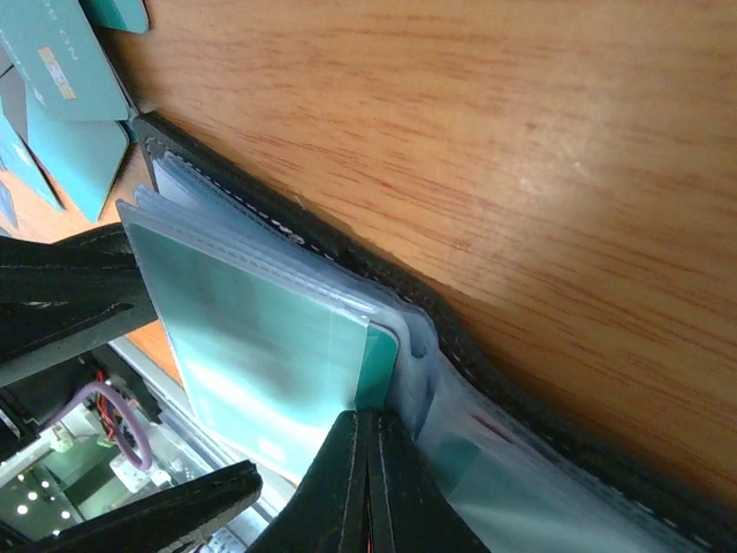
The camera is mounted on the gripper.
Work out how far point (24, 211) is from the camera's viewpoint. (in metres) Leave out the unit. 0.27
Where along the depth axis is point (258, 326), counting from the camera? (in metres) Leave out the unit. 0.09
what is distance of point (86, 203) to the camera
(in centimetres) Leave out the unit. 16
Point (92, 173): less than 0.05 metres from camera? no
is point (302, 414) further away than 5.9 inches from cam no
